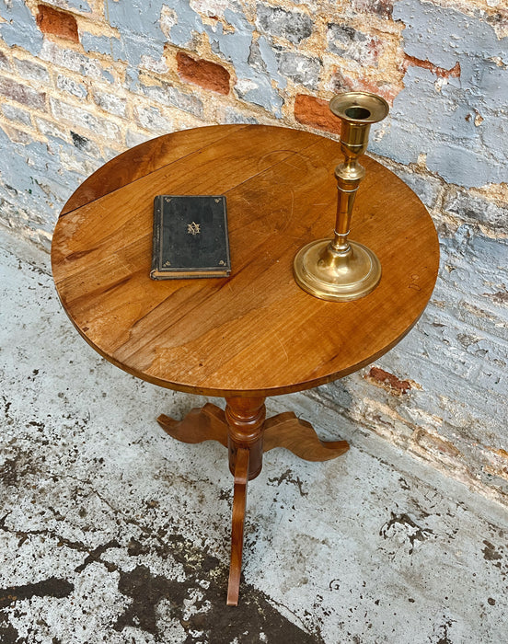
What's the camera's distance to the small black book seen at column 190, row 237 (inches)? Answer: 51.3 inches
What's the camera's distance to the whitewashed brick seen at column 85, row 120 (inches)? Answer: 73.7 inches
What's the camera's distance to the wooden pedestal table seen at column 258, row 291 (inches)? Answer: 49.6 inches
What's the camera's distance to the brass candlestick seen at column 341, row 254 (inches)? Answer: 49.7 inches
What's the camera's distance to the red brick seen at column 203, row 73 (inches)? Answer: 63.7 inches
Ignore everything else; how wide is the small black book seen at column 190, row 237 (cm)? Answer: 10.4 centimetres
